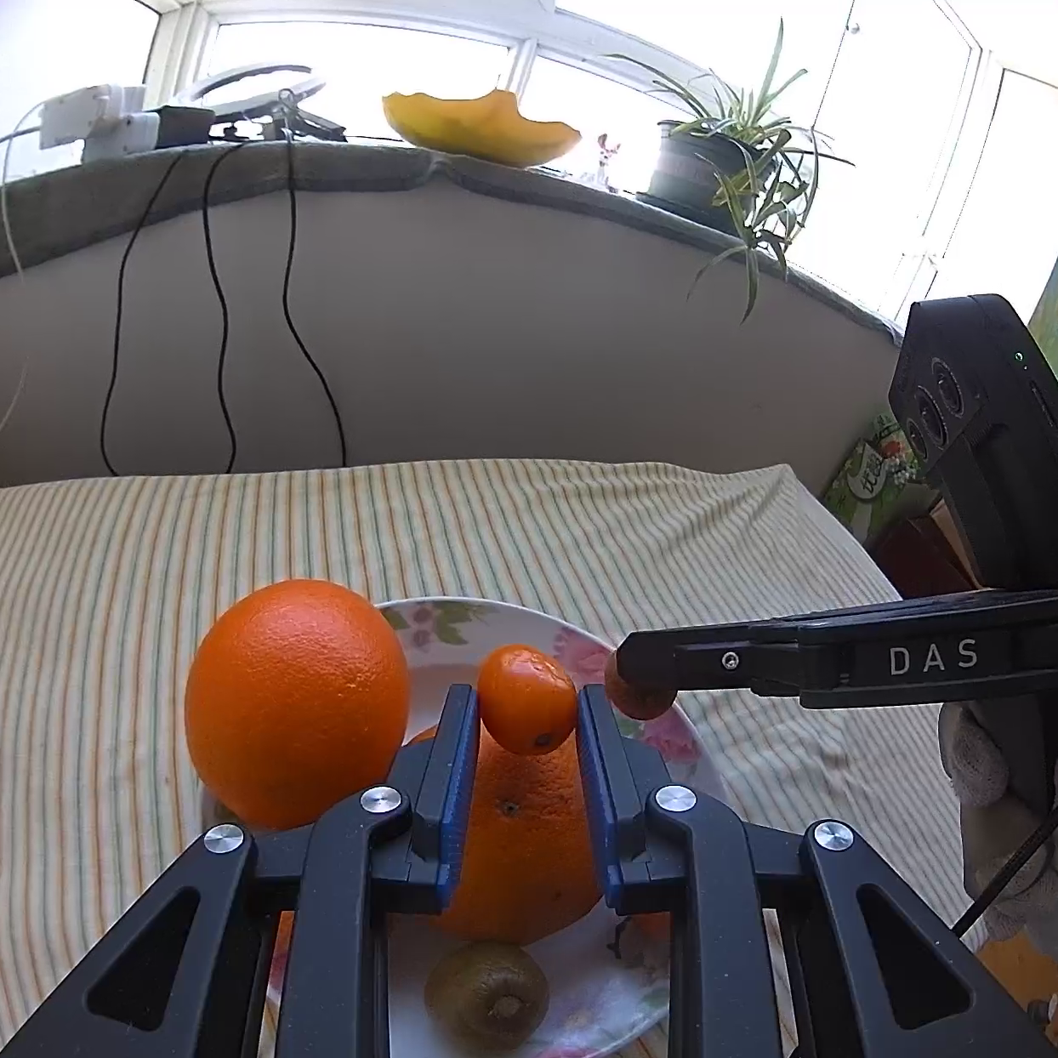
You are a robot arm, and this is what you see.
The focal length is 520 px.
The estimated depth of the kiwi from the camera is 91 mm.
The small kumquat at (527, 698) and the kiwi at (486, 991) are 74 mm apart.
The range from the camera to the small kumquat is 111 mm.
